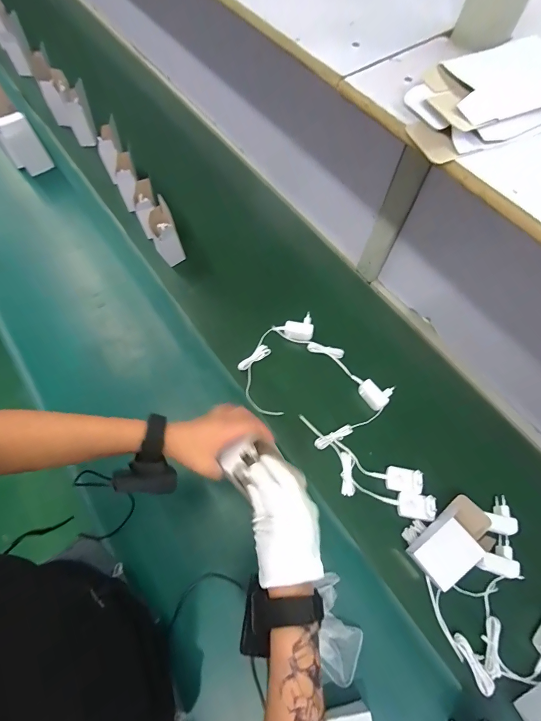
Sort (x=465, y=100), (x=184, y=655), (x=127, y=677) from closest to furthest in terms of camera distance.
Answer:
(x=465, y=100) → (x=127, y=677) → (x=184, y=655)

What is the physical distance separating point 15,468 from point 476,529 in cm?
67.0

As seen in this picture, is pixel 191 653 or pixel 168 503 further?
pixel 168 503

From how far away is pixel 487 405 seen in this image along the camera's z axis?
2.308ft

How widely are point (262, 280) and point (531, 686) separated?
1.041m

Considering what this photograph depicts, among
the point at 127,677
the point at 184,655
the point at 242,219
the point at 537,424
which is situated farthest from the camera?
the point at 242,219

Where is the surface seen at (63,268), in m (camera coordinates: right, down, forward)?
(-0.555, -0.247, 0.915)

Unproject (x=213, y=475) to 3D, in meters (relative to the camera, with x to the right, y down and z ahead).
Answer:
(-0.073, 0.145, 0.431)

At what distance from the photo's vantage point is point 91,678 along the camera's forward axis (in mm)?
430

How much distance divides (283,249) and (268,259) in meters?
0.057

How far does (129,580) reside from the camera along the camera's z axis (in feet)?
1.643

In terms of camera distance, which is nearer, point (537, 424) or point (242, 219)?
point (537, 424)

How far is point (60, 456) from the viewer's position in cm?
38.7

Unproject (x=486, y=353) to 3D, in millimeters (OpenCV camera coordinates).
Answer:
(460, -15, 728)

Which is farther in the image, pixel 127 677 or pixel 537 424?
pixel 537 424

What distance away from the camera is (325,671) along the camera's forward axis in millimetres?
510

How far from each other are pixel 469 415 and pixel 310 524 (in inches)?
20.33

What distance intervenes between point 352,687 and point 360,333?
0.663 metres

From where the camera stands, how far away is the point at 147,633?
46.5 cm

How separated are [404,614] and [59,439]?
2.032ft

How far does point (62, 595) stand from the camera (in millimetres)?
469

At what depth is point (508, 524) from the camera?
1.896 feet

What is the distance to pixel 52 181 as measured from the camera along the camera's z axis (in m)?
0.979
